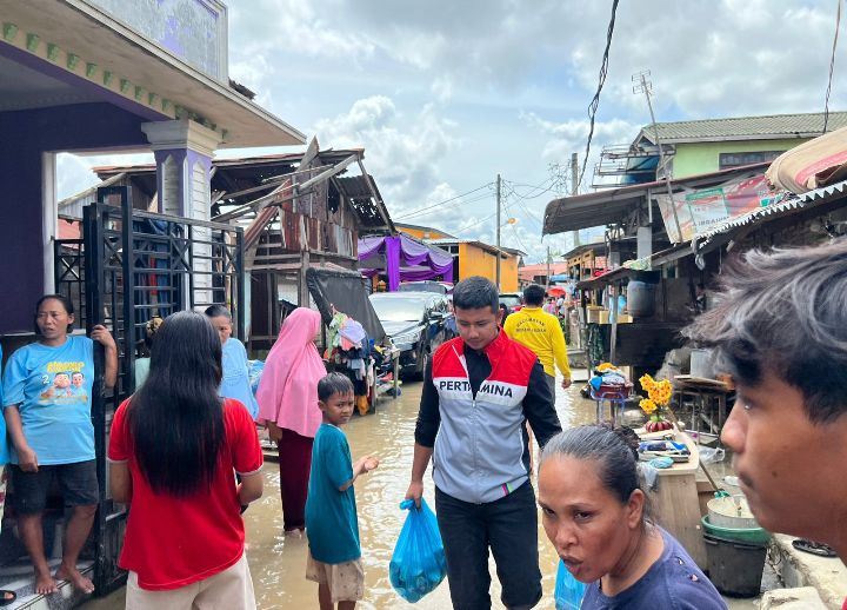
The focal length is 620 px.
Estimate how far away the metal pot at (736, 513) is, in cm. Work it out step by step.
Opposite edges: (707, 515), (753, 515)
True size: about 30.5 cm
Size in pixels = 753 - 707 = 46 px
Distance from the camera = focal length * true size / size in pixels = 620 * 30.5 / 46 = 411.1 cm
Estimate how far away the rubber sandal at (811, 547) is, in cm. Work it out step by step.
Opposite edges: (791, 542), (836, 554)
True size: about 28.8 cm
Size in pixels = sqrt((836 - 791)^2 + (554 - 542)^2) = 47 px
Distance from the camera = focal length * true size / size in pixels = 620 * 28.8 / 47 = 379.9 cm
